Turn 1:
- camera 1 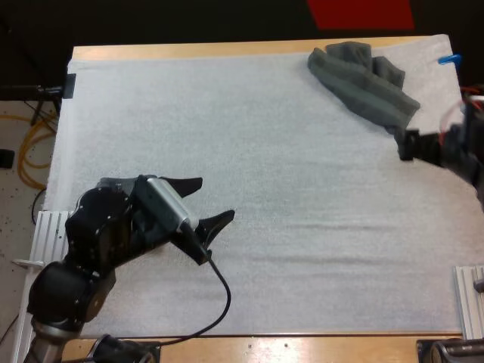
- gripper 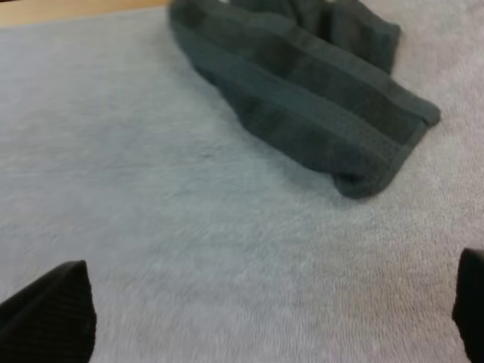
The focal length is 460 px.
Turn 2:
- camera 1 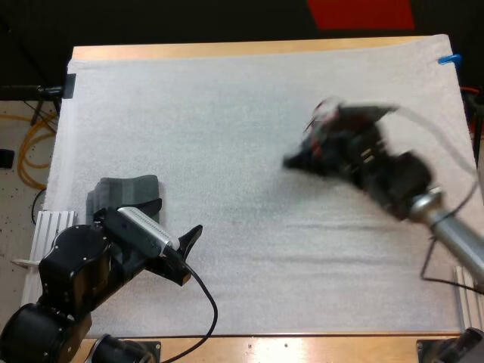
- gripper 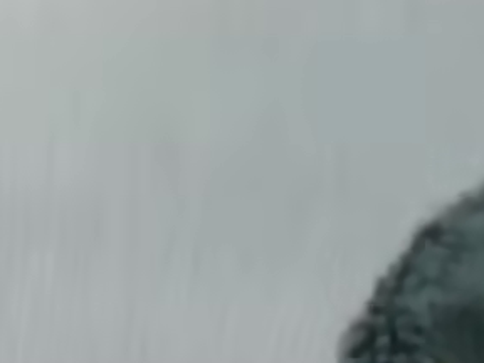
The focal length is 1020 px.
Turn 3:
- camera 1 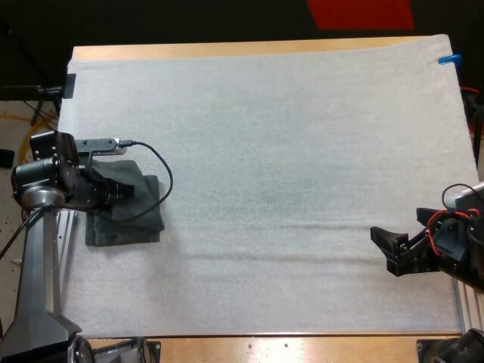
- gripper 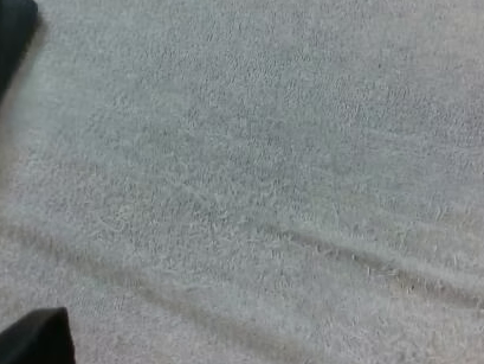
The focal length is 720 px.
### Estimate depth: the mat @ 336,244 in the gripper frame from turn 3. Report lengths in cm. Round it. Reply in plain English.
The image puts the mat @ 336,244 in the gripper frame from turn 3 at a depth of 43 cm.

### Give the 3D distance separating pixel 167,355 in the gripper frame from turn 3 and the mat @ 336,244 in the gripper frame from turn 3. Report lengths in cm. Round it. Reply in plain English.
Pixel 167,355 in the gripper frame from turn 3 and the mat @ 336,244 in the gripper frame from turn 3 sit about 12 cm from each other.

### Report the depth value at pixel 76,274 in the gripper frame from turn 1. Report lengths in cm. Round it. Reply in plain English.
The range from the camera to pixel 76,274 in the gripper frame from turn 1 is 9 cm.

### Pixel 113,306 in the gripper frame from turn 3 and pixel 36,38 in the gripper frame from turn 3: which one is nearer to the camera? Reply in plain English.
Of pixel 36,38 in the gripper frame from turn 3 and pixel 113,306 in the gripper frame from turn 3, the one nearer the lens is pixel 113,306 in the gripper frame from turn 3.

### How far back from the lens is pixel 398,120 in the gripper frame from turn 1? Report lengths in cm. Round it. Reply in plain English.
Pixel 398,120 in the gripper frame from turn 1 has a depth from the camera of 36 cm.

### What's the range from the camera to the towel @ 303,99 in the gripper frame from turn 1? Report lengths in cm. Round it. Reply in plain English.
The towel @ 303,99 in the gripper frame from turn 1 lies at roughly 37 cm from the camera.

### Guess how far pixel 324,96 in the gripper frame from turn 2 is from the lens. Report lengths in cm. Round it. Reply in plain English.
The z-distance from the camera to pixel 324,96 in the gripper frame from turn 2 is 38 cm.

